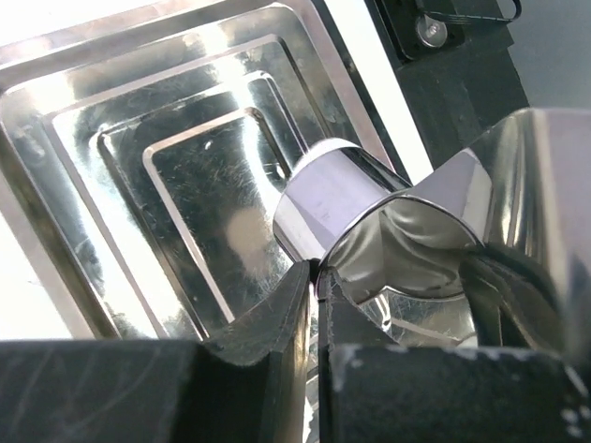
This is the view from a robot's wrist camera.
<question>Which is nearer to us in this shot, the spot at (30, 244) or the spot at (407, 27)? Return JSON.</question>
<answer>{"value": "spot at (30, 244)"}</answer>
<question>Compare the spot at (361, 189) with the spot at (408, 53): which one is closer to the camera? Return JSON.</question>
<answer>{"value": "spot at (361, 189)"}</answer>
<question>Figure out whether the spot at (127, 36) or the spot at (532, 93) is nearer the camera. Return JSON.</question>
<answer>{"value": "spot at (127, 36)"}</answer>
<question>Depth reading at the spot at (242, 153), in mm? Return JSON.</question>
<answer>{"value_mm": 303}</answer>
